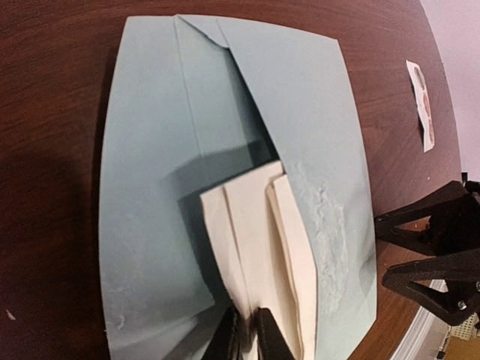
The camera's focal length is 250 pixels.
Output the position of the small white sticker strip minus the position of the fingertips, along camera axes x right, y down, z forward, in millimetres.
(220, -156, 159)
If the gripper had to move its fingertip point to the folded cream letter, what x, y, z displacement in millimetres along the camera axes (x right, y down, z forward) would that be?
(3, -34, -4)
